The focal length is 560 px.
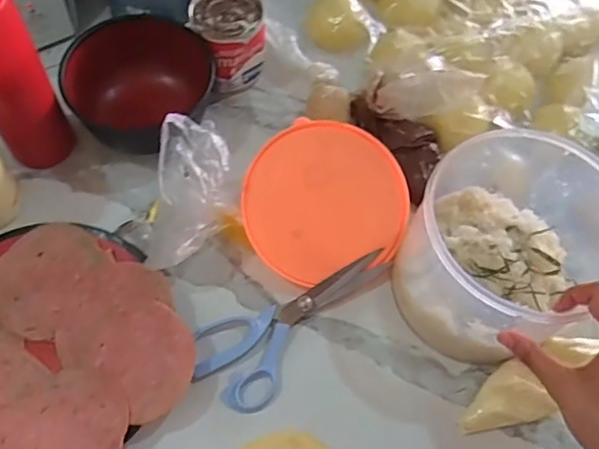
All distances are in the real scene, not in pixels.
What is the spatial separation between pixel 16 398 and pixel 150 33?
0.358 metres

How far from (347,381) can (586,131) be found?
0.338m

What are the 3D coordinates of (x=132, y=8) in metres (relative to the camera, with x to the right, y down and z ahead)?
(-0.488, -0.629, 1.643)

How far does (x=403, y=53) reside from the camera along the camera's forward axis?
0.580 m

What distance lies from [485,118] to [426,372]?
26.3 centimetres

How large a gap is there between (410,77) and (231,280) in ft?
0.838

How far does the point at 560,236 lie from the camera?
0.501 m

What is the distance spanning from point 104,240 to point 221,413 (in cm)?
18.4

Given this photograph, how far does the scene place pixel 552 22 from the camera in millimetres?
626

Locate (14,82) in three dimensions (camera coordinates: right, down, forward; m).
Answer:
(-0.239, -0.119, 0.465)

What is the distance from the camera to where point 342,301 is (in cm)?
50.9

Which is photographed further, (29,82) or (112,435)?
(29,82)

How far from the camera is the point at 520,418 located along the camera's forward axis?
456 mm

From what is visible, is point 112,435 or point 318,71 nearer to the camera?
point 112,435

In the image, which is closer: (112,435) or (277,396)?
(112,435)

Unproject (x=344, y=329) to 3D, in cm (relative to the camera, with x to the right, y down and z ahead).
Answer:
(4.0, 9.4, 50.1)

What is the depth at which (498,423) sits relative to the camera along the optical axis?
45.8 centimetres

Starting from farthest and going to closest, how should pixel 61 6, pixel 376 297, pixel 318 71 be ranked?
pixel 61 6 → pixel 318 71 → pixel 376 297

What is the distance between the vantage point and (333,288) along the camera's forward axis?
0.509 metres

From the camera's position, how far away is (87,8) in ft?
5.532

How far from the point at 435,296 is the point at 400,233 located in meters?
0.087

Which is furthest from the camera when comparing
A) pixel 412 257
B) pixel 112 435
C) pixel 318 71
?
pixel 318 71

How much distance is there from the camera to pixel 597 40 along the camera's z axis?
2.037ft
